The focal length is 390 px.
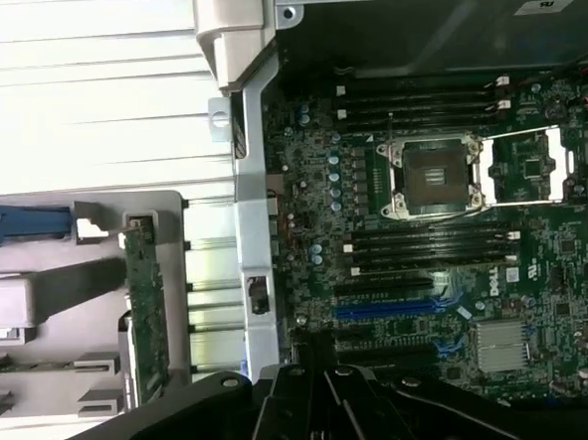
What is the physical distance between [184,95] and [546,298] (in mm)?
387

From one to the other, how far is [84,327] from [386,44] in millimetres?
359

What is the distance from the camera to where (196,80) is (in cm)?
36.6

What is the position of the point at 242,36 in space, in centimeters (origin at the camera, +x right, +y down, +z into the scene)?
(-2.7, -9.5, 20.4)

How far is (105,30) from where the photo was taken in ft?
1.195

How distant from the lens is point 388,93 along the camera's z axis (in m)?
0.353

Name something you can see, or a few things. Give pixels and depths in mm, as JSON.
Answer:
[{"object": "gpu", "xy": [144, 315], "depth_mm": 304}, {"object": "opened CPU socket", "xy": [431, 176], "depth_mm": 354}]

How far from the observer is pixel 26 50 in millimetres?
364

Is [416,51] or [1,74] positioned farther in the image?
[1,74]

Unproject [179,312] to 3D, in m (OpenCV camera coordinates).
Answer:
(-0.108, 0.087, 0.365)

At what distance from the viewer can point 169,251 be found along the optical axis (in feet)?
1.196

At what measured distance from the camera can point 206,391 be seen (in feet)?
0.312

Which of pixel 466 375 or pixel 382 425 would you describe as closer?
pixel 382 425

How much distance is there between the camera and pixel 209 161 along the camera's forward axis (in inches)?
14.49

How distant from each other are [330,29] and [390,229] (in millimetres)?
178

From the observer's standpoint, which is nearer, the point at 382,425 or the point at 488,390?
the point at 382,425

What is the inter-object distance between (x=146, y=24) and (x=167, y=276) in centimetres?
23.7

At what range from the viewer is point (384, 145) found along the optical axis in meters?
0.354
